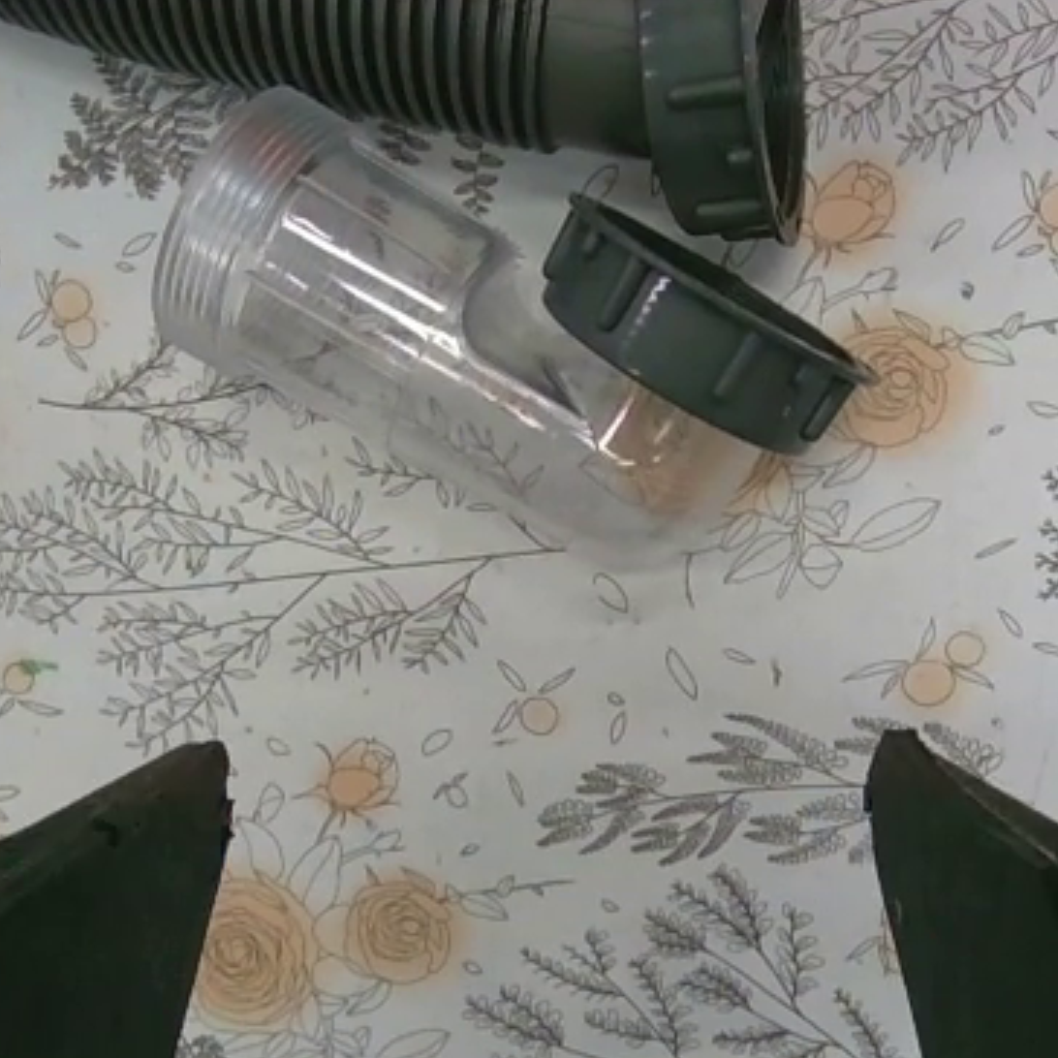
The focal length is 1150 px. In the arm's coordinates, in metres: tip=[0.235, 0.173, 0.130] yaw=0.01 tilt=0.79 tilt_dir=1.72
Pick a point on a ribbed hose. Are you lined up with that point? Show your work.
Ribbed hose: at (405, 18)
Where the gripper would land if lowered straight down: (626, 661)
Offset right in the picture ~ -0.038 m
Offset up in the picture ~ 0.127 m
Picture right, in the arm's axes = (cos(yaw), sin(yaw)) = (cos(0.01), sin(0.01)) = (1.000, 0.010)
Picture up, in the arm's axes = (-sin(yaw), cos(yaw)) = (-0.010, 1.000)
Move = offset right * picture right + offset up * picture up = -0.038 * (1.000, 0.010) + 0.127 * (-0.010, 1.000) = (-0.039, 0.127) m
New position = tip + move = (0.235, 0.173) + (-0.039, 0.127) = (0.196, 0.300) m
Length of the move = sqrt((-0.039)**2 + 0.127**2) = 0.133 m
Lined up (within 0.02 m)? 0.133 >= 0.02, so no
